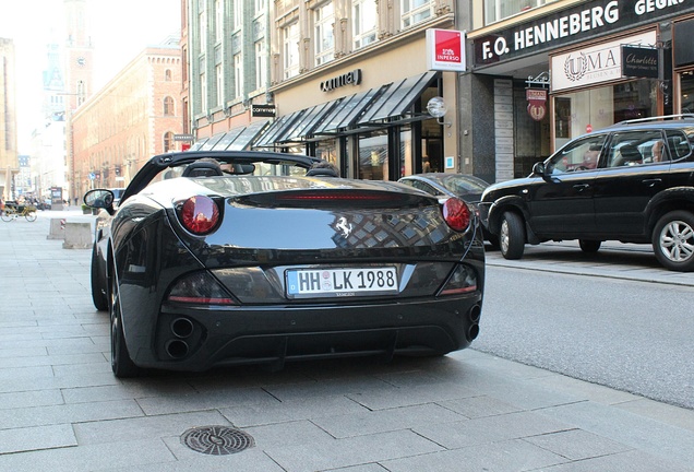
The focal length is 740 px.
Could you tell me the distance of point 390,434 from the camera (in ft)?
10.5

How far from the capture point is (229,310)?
3488 millimetres

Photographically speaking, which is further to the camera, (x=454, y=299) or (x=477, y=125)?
(x=477, y=125)

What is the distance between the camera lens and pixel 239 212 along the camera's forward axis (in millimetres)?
3621

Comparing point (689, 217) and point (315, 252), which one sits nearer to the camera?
point (315, 252)

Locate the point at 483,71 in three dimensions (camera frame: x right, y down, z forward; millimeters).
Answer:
(4099, -4915, 22250)

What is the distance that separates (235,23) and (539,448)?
145 feet

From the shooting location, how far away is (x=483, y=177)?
2239 centimetres

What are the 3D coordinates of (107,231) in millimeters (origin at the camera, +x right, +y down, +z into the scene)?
(-1783, -37, 5535)

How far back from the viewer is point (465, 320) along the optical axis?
13.1ft

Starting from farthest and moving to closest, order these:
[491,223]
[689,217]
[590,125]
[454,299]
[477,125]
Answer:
1. [477,125]
2. [590,125]
3. [491,223]
4. [689,217]
5. [454,299]

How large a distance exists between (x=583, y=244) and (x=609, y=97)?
731 centimetres

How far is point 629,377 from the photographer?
431 cm

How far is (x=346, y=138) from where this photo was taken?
31.1m

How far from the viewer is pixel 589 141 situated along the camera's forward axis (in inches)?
407

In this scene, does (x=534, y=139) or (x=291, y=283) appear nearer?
(x=291, y=283)

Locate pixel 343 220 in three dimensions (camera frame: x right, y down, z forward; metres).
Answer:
(-0.02, -0.08, 3.76)

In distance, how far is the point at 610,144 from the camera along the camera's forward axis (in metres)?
10.0

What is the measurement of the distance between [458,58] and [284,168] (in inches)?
702

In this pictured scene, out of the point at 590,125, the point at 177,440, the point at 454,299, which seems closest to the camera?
the point at 177,440

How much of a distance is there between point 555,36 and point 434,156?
6.62 meters

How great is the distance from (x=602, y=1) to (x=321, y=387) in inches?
641

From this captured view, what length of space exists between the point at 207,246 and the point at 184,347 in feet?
1.66
